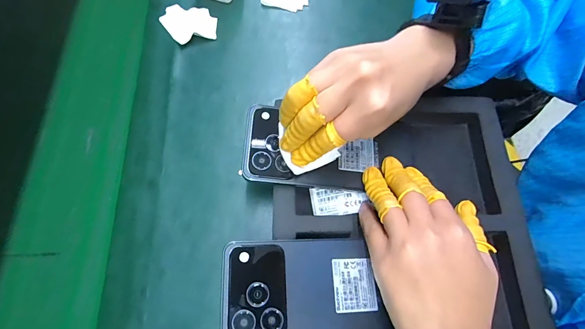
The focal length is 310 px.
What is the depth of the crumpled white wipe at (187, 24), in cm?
38.5
